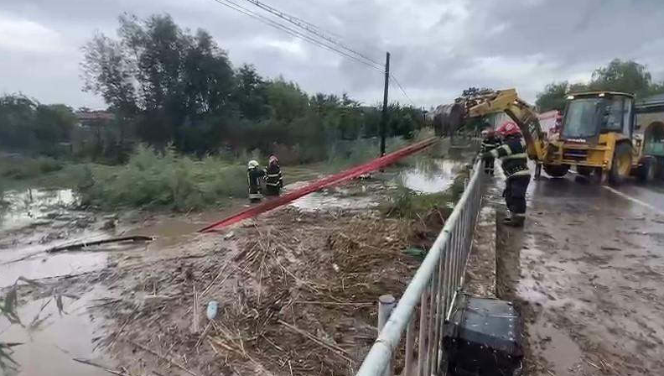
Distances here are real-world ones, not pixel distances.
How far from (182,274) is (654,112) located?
29.2m

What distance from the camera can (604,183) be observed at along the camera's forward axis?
37.9 feet

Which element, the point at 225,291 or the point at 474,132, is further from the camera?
the point at 474,132

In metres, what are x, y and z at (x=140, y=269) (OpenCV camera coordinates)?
(-2.80, 1.19, 5.86)

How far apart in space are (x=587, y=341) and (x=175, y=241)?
6.73m

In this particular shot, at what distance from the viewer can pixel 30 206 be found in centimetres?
1151

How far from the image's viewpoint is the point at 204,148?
76.5 feet

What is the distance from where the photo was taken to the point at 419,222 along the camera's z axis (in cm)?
618

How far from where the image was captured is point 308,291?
4.46m

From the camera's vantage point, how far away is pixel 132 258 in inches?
263

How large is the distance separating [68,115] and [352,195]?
15.7 metres

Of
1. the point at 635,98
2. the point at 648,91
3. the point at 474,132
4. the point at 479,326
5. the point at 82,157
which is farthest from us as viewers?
the point at 648,91

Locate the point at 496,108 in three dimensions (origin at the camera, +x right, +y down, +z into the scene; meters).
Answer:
(3.95, -1.90, 9.71)

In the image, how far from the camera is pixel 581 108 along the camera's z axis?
38.2ft

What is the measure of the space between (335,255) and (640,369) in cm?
324

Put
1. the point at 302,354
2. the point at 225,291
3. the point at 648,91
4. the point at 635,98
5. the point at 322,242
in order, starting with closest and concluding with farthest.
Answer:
the point at 302,354 → the point at 225,291 → the point at 322,242 → the point at 635,98 → the point at 648,91

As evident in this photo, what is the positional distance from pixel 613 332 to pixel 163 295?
4.61m

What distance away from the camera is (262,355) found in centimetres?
357

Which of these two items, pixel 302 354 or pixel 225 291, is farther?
pixel 225 291

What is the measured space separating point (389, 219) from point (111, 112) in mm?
22394

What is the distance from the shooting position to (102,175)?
1276 centimetres

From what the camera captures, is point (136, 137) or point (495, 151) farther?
point (136, 137)

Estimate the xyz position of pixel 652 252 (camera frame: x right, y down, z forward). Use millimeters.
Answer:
(4400, 880, 5605)
